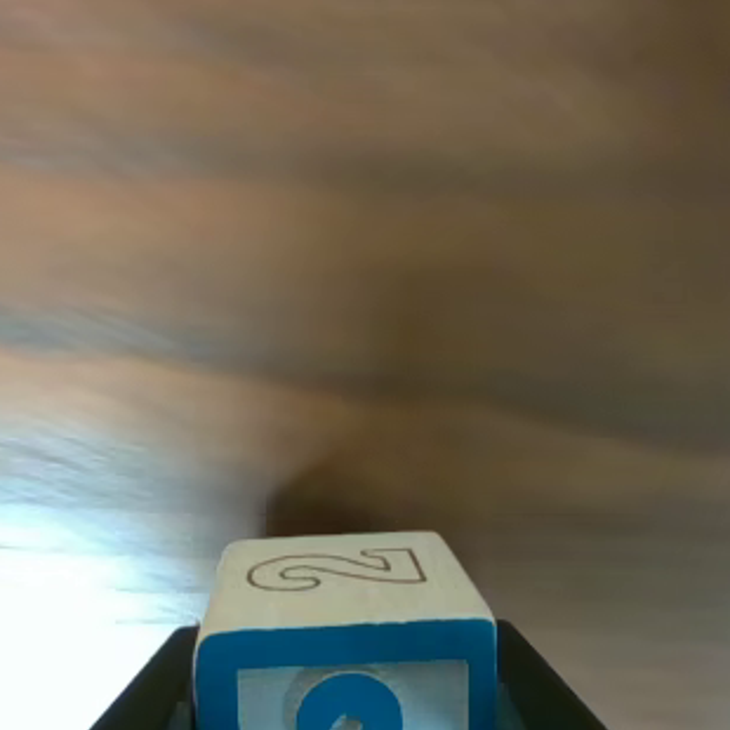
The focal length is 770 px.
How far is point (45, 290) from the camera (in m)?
0.11
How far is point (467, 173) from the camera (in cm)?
10.7
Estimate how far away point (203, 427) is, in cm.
11.1
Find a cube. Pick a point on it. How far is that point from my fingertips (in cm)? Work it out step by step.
Where the fingertips would meet: pixel (332, 686), depth ~ 9.5 cm
Cube: pixel (349, 636), depth ~ 7.4 cm
Forward = object depth - fingertip depth = 7.4 - 9.5 = -2.1 cm
Right of the fingertips ~ 0.2 cm
Down from the fingertips ~ -1.2 cm
Straight-line distance = sqrt(forward**2 + right**2 + down**2) = sqrt((-2.1)**2 + 0.2**2 + (-1.2)**2) = 2.4 cm
